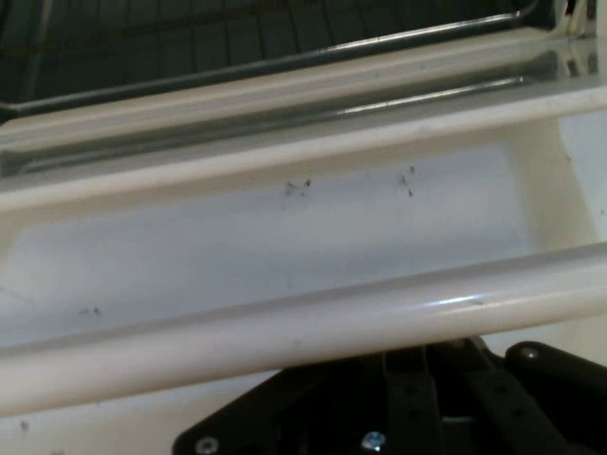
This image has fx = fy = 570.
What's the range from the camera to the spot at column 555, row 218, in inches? 13.6 inches
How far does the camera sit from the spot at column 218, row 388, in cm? 30.9 centimeters
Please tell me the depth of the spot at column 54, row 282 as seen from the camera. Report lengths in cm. 36.6 centimeters
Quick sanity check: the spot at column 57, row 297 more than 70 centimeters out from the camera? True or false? false
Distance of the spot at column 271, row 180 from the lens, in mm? 390 millimeters
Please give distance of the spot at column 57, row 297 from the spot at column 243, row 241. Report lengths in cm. 12.0 centimeters
